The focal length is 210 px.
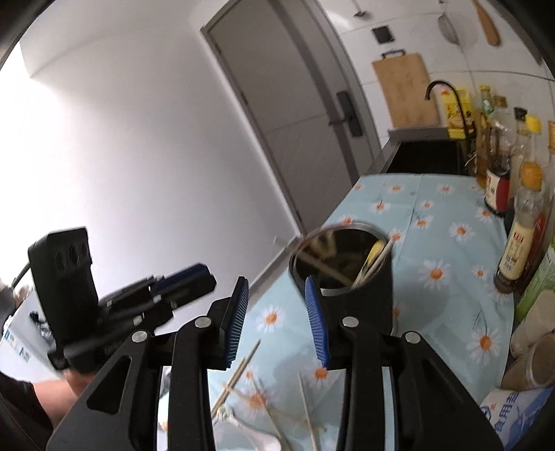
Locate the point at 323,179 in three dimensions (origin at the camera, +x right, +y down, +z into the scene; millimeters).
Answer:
(349, -361, 1463)

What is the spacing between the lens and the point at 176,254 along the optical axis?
1307 mm

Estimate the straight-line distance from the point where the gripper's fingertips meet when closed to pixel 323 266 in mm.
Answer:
129

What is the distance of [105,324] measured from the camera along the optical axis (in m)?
0.11

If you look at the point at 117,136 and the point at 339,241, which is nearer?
the point at 339,241

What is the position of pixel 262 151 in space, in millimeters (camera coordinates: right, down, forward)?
(-96, -630, 1625)

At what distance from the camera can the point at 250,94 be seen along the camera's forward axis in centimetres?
131.4

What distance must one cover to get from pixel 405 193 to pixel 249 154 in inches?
52.74

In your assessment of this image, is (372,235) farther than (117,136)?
No

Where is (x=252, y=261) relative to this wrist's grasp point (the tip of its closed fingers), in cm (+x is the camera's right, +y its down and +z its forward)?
(-18.9, 21.5, 161.0)

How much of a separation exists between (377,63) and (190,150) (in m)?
1.24

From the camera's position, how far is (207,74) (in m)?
1.24

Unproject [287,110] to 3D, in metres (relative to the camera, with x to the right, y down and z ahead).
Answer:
(0.085, -0.793, 1.248)

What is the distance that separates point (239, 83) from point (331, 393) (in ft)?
5.66

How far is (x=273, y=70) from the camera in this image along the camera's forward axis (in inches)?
42.54

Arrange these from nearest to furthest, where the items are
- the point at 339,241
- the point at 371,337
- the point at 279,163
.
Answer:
the point at 371,337 < the point at 339,241 < the point at 279,163

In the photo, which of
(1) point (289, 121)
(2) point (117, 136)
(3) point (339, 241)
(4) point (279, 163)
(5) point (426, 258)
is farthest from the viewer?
(4) point (279, 163)

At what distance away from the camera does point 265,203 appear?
5.799 ft

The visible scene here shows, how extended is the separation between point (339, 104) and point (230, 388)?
50.64 inches

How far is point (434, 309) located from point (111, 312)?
40.1 cm

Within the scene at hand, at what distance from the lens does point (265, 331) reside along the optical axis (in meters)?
0.35

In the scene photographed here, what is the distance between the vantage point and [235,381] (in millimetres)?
279

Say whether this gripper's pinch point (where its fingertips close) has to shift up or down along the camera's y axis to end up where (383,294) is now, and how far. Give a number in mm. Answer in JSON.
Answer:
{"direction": "down", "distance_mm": 24}

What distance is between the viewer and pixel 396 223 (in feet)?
1.40

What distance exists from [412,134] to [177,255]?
61.12 inches

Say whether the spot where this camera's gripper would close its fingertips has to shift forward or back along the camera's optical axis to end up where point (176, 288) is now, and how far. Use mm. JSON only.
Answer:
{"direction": "forward", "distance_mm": 20}

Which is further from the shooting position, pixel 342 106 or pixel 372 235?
pixel 342 106
